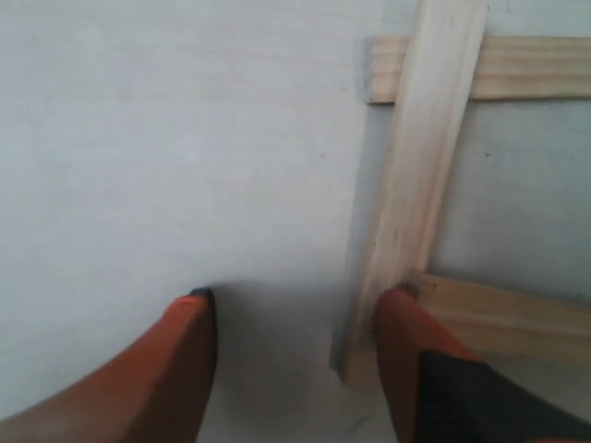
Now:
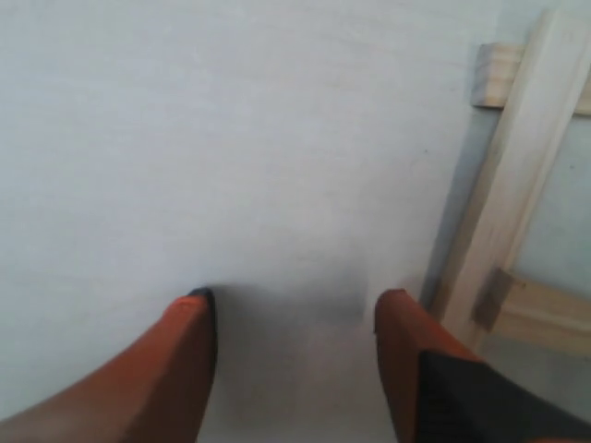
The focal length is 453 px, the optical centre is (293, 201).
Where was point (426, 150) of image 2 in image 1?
[324, 155]
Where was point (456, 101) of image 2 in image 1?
[349, 99]
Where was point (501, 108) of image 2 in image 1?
[393, 103]
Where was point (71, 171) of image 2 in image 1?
out of view
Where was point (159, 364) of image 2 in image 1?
on the gripper
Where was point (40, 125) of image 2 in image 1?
out of view
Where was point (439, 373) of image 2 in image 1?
on the gripper
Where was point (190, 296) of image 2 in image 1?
on the gripper
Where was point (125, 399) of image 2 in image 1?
on the gripper
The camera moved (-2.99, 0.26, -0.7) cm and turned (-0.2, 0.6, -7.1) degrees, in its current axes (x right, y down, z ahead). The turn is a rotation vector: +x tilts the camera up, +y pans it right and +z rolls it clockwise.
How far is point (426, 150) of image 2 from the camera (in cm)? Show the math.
In image 1: (324, 155)
Lens distortion: small
With the camera's turn undone = (324, 155) rotated by (0.2, -0.6, 7.1) degrees = (325, 157)
Shift in x = 325 - 426 = -101 px
Pixels from centre = 325 - 293 = 32 px
Depth = (focal length · move right - pixels from centre · move ahead) / shift = (453 · (-2.99) - 32 · (-0.7)) / (-101) = (-1354.47 - (-22.4)) / (-101) = -1332.07 / (-101) = 13.2 cm
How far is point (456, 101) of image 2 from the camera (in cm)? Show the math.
In image 1: (349, 99)
Lens distortion: small
With the camera's turn undone = (349, 99) rotated by (0.2, -0.6, 7.1) degrees = (357, 105)
Shift in x = 357 - 456 = -99 px
Pixels from centre = 357 - 293 = 64 px
Depth = (focal length · move right - pixels from centre · move ahead) / shift = (453 · (-2.99) - 64 · (-0.7)) / (-99) = (-1354.47 - (-44.8)) / (-99) = -1309.67 / (-99) = 13.2 cm
